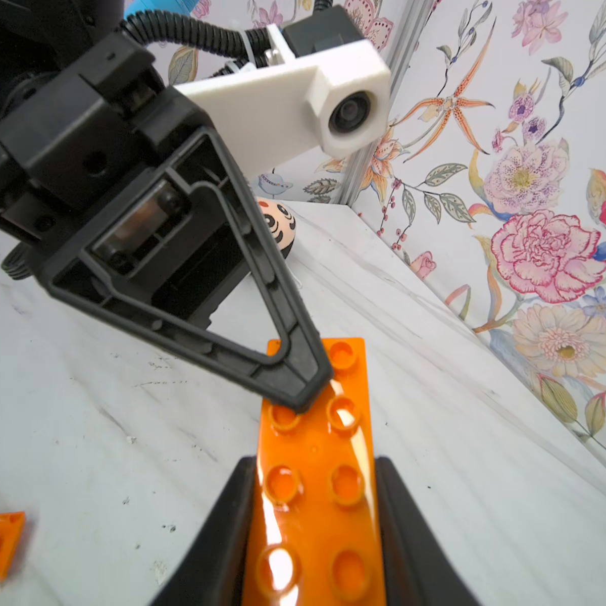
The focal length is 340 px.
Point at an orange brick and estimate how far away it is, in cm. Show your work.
Position in the image: (315, 535)
Edge pixels: (257, 472), (374, 472)
Apparent size = 374 - 257 = 117 px
Physical size ≈ 2.8 cm
Distance = focal length * physical size / apparent size = 340 * 2.8 / 117 = 8.1 cm
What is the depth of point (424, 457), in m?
0.363
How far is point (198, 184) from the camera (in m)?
0.090
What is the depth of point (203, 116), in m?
0.093
